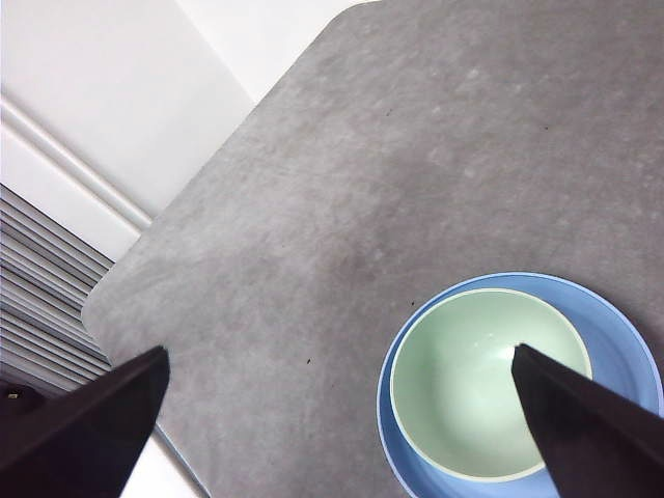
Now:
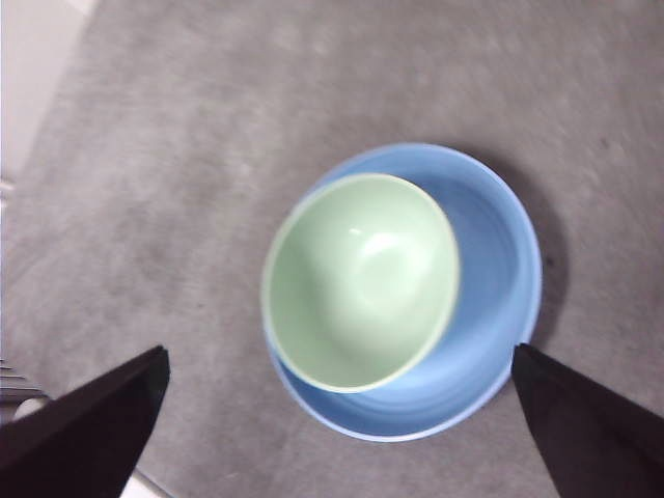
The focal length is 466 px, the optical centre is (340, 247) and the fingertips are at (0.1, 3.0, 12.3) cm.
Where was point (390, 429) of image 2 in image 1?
out of view
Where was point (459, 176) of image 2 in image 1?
[591, 316]
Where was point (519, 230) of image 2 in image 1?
[645, 381]
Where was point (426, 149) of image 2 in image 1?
[560, 283]
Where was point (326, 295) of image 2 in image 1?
[441, 384]
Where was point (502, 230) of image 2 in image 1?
[626, 376]
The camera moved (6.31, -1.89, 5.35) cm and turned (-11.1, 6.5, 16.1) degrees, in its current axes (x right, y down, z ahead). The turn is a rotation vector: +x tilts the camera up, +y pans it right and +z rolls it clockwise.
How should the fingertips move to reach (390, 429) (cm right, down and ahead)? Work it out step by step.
Same point in image 1: out of view, so can't triangulate
Depth by eye ≈ 29.4 cm
Right of the camera = (x - centre x) · depth / focal length = (390 - 340) · 29.4 / 466 = 3.2 cm
Down from the camera = (y - centre y) · depth / focal length = (429 - 247) · 29.4 / 466 = 11.5 cm
Offset = (right, down, depth) - fingertips = (3.2, 11.5, 29.4) - (0.1, 3.0, 12.3) = (3.1, 8.5, 17.1) cm
Would the fingertips close on that exact spot? no
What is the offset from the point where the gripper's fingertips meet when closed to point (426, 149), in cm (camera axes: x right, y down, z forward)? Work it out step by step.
Same point in image 1: (560, 283)
Lens distortion: small
With the camera's turn undone = (560, 283) rotated by (11.1, -6.5, -16.1) degrees = (491, 140)
Parallax in x = 491 - 426 = 65 px
Pixels from centre = 491 - 340 = 151 px
Depth = (focal length · move right - pixels from centre · move ahead) / parallax = (466 · 6.31 - 151 · 5.35) / 65 = (2940.46 - 807.85) / 65 = 2132.61 / 65 = 32.8 cm
Right of the camera = (x - centre x) · depth / focal length = (426 - 340) · 32.8 / 466 = 6.1 cm
Down from the camera = (y - centre y) · depth / focal length = (149 - 247) · 32.8 / 466 = -6.9 cm
Offset = (right, down, depth) - fingertips = (6.1, -6.9, 32.8) - (0.1, 3.0, 12.3) = (6.0, -9.9, 20.5) cm
Would the fingertips close on that exact spot? no
